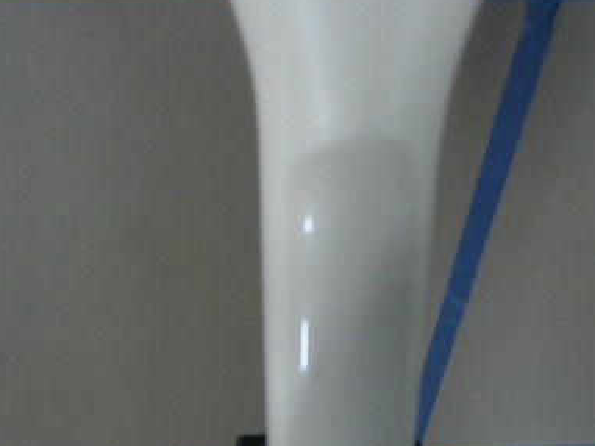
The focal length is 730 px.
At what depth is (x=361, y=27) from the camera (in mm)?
108

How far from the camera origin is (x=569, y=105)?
0.23 m

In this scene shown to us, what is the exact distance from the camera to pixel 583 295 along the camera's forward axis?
0.29 meters

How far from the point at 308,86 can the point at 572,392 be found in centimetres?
27.1

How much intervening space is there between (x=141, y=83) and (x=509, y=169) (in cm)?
12.3

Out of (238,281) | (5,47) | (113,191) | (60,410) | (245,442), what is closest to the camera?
(245,442)

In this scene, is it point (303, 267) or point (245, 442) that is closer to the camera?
point (303, 267)

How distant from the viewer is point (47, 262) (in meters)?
0.26

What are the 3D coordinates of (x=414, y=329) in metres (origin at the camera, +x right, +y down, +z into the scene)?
(0.019, 0.017, 0.118)

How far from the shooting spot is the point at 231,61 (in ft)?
0.69

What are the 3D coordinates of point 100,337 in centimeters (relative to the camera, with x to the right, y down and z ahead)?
(-7.8, 4.5, 28.4)

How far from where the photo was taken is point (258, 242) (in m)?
0.26

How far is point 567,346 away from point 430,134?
0.743 feet

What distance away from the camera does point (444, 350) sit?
0.999 feet

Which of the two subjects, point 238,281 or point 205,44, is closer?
point 205,44

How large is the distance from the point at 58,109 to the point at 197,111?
42 millimetres

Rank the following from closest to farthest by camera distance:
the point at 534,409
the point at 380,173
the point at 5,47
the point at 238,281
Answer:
the point at 380,173, the point at 5,47, the point at 238,281, the point at 534,409

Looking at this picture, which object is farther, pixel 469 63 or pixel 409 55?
pixel 469 63

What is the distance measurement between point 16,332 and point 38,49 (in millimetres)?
125

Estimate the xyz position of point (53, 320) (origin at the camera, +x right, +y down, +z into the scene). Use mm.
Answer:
(-94, 38, 276)

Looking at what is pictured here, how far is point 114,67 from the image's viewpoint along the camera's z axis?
20.9 centimetres

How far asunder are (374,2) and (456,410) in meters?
0.26

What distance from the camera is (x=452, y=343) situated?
0.30 meters
